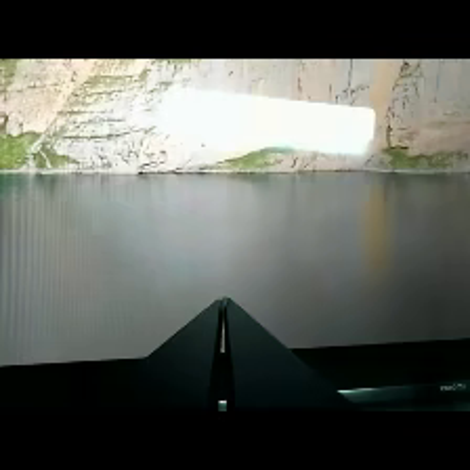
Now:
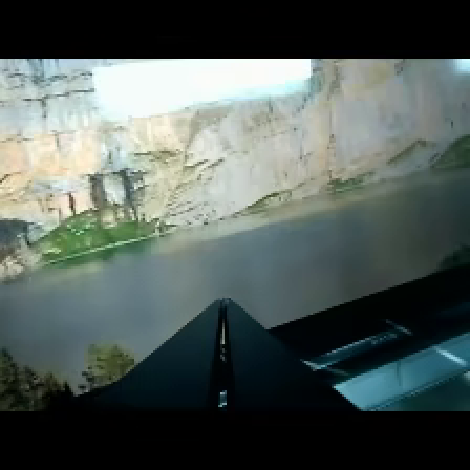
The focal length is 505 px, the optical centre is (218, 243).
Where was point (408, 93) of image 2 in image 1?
out of view
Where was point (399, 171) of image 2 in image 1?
out of view
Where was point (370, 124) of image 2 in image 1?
out of view
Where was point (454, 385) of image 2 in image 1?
out of view
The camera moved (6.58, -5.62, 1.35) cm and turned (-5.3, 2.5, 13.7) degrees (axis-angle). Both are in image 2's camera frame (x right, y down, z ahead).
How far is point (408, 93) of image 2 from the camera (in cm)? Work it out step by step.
Match in image 1: out of view, so can't triangulate
Depth by eye ≈ 44.7 cm
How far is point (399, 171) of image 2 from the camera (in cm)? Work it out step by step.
Match in image 1: out of view, so can't triangulate
Depth by eye ≈ 45.3 cm
